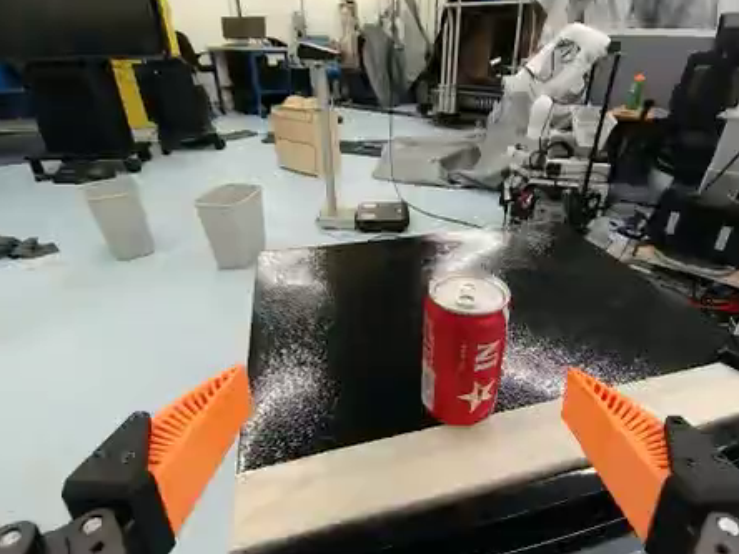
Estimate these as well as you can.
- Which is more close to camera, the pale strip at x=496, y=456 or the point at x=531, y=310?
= pale strip at x=496, y=456
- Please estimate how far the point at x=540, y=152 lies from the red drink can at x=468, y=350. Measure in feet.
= 7.9
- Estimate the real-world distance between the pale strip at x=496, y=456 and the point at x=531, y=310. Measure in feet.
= 0.6
